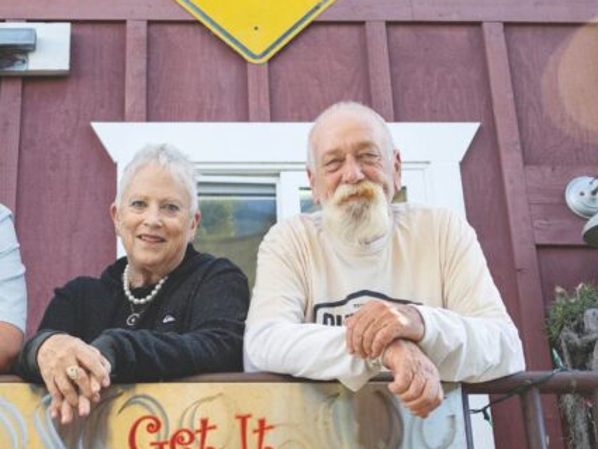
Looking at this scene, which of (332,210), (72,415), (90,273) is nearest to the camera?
(72,415)

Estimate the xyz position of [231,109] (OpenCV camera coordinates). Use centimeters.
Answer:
(-35, -59, 507)

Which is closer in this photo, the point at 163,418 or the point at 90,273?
the point at 163,418

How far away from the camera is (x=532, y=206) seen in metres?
4.99

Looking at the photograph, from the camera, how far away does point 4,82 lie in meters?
4.98

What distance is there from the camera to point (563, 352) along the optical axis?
178 inches

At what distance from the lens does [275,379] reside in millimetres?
2464

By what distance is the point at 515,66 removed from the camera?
5.39 meters

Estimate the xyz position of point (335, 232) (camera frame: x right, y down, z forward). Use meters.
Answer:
(0.10, 0.03, 2.84)

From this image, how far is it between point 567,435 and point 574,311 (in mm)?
562

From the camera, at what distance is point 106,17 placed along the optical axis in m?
5.19

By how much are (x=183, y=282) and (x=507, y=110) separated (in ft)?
9.37

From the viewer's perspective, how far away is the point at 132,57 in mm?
5085

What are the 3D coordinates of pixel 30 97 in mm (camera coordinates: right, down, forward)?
(-1381, -653, 4971)

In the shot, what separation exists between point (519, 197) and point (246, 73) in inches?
59.4

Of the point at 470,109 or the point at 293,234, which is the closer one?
the point at 293,234

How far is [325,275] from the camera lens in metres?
2.78

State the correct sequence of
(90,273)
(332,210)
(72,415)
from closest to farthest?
(72,415) → (332,210) → (90,273)

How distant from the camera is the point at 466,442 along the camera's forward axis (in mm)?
2451

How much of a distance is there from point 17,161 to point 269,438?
9.46 ft

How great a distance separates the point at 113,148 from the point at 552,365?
7.63ft

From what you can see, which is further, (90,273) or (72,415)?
(90,273)

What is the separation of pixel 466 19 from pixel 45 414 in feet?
12.3
